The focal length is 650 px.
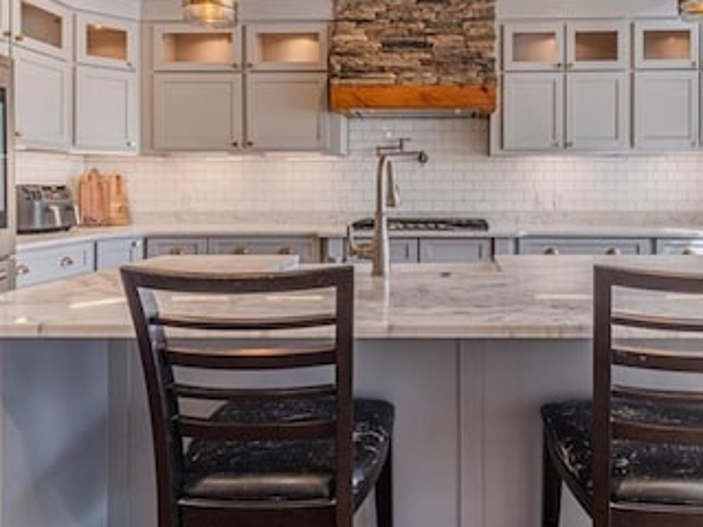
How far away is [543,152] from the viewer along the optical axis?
4.13 m

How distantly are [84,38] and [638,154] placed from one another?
3.68 meters

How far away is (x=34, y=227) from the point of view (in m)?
3.81

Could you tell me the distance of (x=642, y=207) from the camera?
14.1 feet

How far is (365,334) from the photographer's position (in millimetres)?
1333

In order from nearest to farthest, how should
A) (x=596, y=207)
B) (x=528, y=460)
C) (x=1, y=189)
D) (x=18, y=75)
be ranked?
(x=528, y=460) → (x=1, y=189) → (x=18, y=75) → (x=596, y=207)

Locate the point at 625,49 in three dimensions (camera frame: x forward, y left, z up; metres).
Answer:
(3.92, -1.79, 1.40)

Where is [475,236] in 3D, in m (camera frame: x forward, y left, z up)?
(3.94, -0.78, 0.18)

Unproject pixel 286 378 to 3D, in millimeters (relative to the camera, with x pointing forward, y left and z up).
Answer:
(1841, 164, -306)

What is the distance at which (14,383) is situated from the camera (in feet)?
5.43

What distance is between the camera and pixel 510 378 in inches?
71.2

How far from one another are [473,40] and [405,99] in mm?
585

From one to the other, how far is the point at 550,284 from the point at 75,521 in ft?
4.70

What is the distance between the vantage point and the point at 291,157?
183 inches

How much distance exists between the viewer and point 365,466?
1.44 m

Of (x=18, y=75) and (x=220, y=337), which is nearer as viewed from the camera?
(x=220, y=337)

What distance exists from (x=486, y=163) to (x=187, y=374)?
3146mm

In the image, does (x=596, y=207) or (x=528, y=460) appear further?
(x=596, y=207)

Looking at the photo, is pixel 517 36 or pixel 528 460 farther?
pixel 517 36

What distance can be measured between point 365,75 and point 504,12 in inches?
39.7

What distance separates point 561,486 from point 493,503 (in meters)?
0.22

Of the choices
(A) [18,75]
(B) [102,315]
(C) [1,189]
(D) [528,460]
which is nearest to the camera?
(B) [102,315]

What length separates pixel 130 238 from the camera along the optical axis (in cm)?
415
